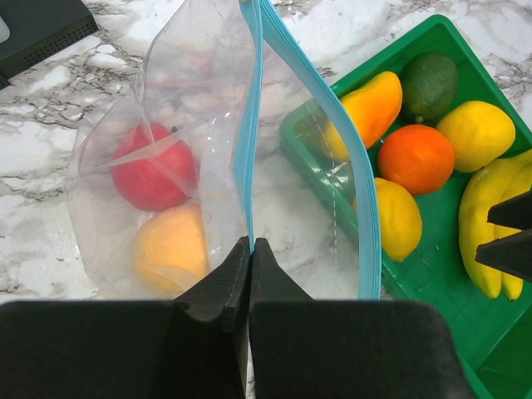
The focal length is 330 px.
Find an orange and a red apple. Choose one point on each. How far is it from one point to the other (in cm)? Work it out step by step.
Orange: pixel (416, 154), depth ≈ 31.8 cm
Red apple: pixel (155, 183), depth ≈ 28.4 cm
Offset across the image ≈ 24.6 cm
Depth offset = 31.8 - 28.4 = 3.4 cm
Distance = √(offset across the image² + depth offset²) = √(24.6² + 3.4²) = 24.8 cm
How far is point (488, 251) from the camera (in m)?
0.21
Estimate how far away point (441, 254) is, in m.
0.39
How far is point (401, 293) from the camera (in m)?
0.30
